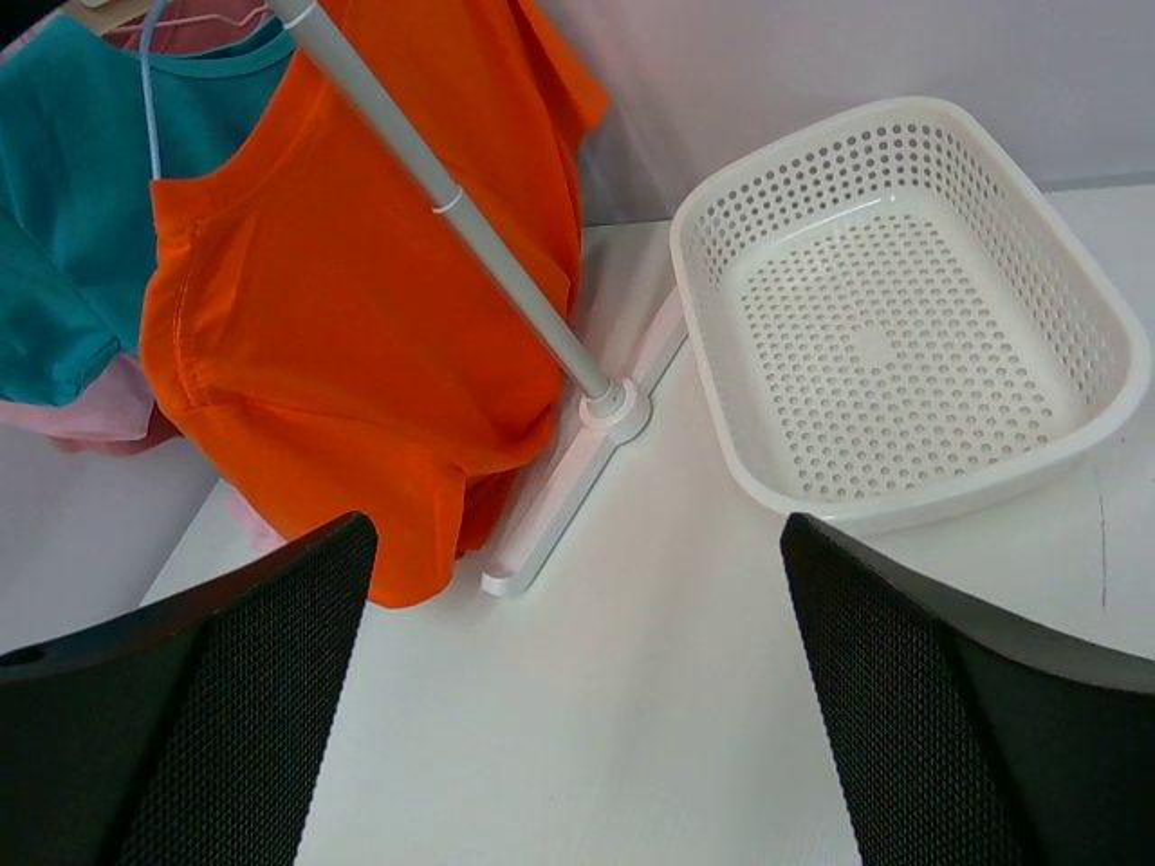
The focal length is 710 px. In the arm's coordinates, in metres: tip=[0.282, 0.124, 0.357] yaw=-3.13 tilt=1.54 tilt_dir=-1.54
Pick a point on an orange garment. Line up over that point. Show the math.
Orange garment: pixel (331, 343)
Where the gripper would land: (854, 798)
Gap right in the picture ≈ -0.225 m
Gap up in the picture ≈ 0.237 m
Picture right, in the arm's axes = (cos(yaw), sin(yaw)) = (cos(-3.13), sin(-3.13)) = (-1.000, -0.012)
Picture up, in the arm's axes = (-sin(yaw), cos(yaw)) = (0.012, -1.000)
Move = gap right × picture right + gap up × picture up = -0.225 × (-1.000, -0.012) + 0.237 × (0.012, -1.000) = (0.228, -0.234) m
Target = tip + move = (0.282, 0.124) + (0.228, -0.234) = (0.510, -0.110) m
Distance to move = √(0.228² + (-0.234)²) = 0.327 m
Lined up before moving (within 0.02 m)? 0.327 ≥ 0.02, so no
